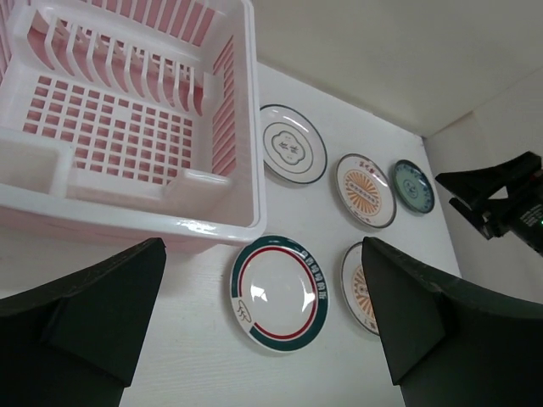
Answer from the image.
Forward gap along the gripper's pointing direction between gripper tips and the plate at (277, 283) (inches)? Round it. Digits only.
=> 6
left or right to line up w/ the plate at (277, 283)?
=> right
Compute the distance along the gripper's forward axis from the finger tips to the dish rack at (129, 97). In inches, please. Round it. Digits only.
=> 14
Should the jaws be shifted right to match up with the dish rack? Reply YES or NO.
=> NO
